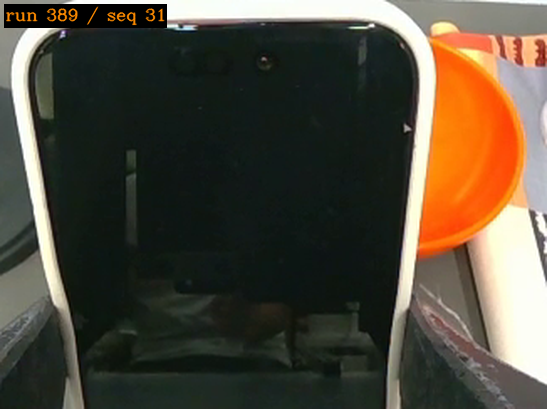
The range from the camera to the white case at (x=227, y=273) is 13.5 centimeters.
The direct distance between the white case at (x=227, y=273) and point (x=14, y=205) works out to 19.8 centimeters.
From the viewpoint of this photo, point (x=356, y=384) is 15.0 centimeters away.
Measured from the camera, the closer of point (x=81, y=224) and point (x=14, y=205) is point (x=81, y=224).
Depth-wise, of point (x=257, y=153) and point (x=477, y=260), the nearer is point (x=257, y=153).
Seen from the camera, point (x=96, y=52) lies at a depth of 11.4 centimeters.
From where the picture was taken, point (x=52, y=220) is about 12.7 centimeters away.
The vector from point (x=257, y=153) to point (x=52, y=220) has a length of 4.2 centimeters.
